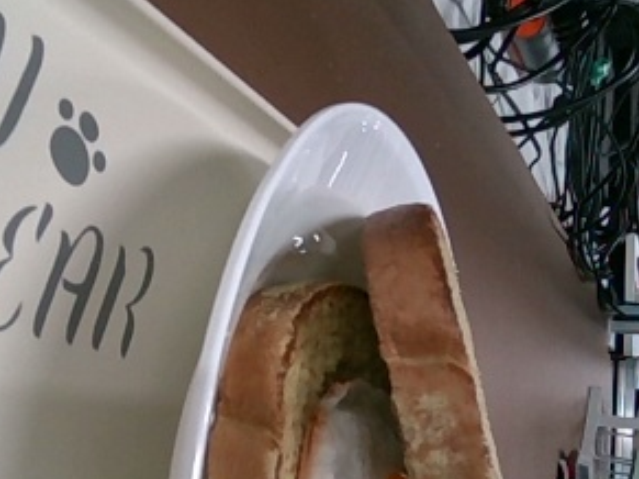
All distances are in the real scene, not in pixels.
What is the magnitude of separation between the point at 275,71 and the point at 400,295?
120 mm

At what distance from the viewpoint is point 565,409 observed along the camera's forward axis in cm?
92.4

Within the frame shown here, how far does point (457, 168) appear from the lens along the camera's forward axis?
0.524 meters

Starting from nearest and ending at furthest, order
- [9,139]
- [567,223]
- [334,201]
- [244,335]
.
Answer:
[9,139]
[244,335]
[334,201]
[567,223]

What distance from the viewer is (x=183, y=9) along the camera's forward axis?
9.60 inches

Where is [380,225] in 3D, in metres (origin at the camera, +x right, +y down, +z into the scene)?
(0.015, -0.003, 0.220)

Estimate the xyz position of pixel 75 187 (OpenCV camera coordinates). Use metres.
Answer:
(-0.057, -0.012, 0.195)

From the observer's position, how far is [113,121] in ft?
0.683

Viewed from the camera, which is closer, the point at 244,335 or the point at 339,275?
the point at 244,335

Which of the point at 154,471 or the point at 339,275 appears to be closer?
the point at 154,471

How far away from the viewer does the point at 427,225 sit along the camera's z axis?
21.5cm

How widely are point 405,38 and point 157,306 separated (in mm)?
252

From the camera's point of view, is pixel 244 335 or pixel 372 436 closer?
pixel 244 335

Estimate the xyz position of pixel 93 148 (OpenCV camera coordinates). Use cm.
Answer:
(-5.4, -2.2, 20.1)

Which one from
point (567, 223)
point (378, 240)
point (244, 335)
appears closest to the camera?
point (244, 335)

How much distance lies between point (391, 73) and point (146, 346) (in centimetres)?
23.4

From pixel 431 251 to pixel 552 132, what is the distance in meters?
0.710

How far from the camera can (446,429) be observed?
0.195 m

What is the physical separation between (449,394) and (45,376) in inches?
3.61

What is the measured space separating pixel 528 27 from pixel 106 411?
0.538 meters

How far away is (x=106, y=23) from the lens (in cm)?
20.3

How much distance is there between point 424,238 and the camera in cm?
21.3

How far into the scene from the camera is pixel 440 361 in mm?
200
